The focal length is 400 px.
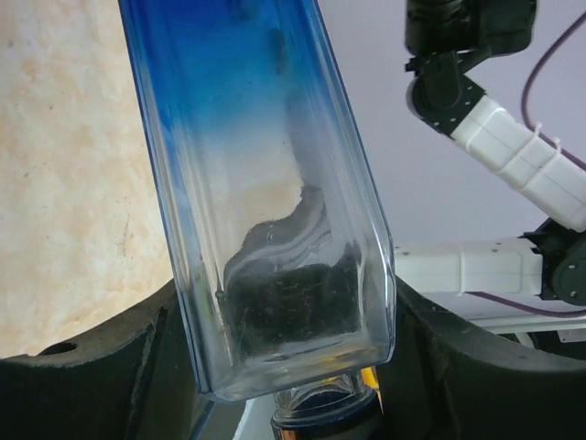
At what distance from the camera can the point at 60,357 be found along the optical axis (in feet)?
0.206

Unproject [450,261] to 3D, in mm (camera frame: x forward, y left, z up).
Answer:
(466, -186, -49)

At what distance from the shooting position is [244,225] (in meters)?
0.100

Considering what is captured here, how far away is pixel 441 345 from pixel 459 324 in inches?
0.60

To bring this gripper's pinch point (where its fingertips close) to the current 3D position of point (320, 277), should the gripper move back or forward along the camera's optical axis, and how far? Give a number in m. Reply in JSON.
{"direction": "back", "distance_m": 0.050}

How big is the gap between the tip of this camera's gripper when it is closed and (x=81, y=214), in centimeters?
16.3

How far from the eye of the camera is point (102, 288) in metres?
0.253

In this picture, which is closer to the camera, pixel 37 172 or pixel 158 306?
pixel 158 306

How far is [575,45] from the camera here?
66.4cm

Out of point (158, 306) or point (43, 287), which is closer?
point (158, 306)

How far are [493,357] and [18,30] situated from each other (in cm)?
27.1

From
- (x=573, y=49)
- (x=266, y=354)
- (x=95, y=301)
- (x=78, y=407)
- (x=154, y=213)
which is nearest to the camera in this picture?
(x=78, y=407)

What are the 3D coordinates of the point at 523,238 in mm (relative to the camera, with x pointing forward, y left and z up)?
(466, -271, -22)

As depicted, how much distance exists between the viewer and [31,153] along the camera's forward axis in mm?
214

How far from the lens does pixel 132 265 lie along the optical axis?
286 mm

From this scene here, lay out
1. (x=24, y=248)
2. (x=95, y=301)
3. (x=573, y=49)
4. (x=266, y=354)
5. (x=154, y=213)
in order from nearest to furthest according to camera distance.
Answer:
1. (x=266, y=354)
2. (x=24, y=248)
3. (x=95, y=301)
4. (x=154, y=213)
5. (x=573, y=49)

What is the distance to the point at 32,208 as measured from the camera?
8.27 inches

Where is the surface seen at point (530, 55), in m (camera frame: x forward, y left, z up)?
(0.689, -0.415, 0.287)

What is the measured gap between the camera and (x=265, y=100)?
0.346 ft

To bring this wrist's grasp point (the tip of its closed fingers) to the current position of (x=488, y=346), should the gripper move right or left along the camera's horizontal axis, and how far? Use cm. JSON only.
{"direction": "right", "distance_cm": 3.8}

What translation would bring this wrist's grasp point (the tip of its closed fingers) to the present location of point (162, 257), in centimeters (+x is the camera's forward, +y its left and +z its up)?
(17.7, 10.7, -1.1)

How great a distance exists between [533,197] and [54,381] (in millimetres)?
486

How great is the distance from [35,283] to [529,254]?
0.467m

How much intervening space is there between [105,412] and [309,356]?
4.7cm

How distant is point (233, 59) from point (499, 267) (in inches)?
17.33

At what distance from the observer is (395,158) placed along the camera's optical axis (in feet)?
2.555

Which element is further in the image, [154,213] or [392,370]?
[154,213]
